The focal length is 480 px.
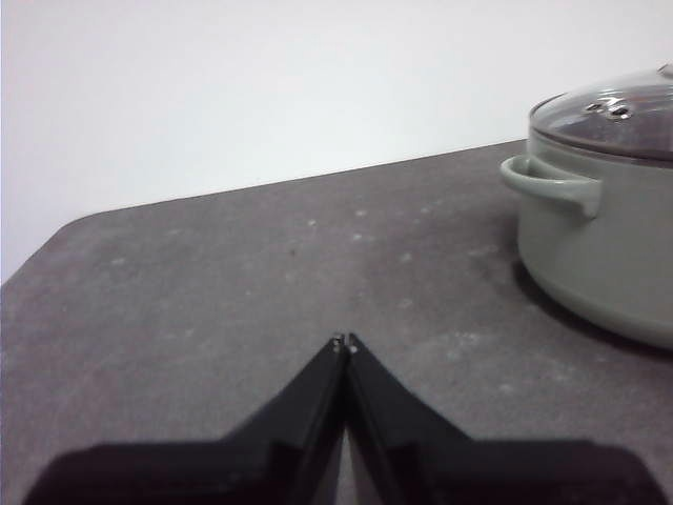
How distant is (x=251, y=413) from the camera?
31.9cm

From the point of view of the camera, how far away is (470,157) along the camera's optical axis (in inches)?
29.43

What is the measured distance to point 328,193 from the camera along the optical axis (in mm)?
696

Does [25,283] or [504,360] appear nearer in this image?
[504,360]

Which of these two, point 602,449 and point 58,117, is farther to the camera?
point 58,117

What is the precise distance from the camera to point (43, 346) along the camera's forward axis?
42.7 centimetres

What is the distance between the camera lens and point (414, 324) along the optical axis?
38.5cm

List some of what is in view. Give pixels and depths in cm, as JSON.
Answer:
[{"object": "steamer", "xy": [605, 247], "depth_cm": 30.1}, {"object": "grey desk", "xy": [264, 274], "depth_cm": 49.5}]

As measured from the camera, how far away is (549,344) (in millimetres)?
343

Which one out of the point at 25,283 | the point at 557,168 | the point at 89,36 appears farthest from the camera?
the point at 89,36

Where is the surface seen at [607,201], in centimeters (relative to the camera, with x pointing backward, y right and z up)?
(-28.9, 15.8, 3.1)

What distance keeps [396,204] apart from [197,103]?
1.142ft

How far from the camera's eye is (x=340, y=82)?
74.2cm

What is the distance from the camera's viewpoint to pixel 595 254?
1.009 feet

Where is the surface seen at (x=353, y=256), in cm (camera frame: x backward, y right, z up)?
(-50.6, 1.0, -0.3)

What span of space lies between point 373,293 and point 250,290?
124 mm

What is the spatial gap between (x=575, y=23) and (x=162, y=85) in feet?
2.094

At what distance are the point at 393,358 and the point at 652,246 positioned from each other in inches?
7.08
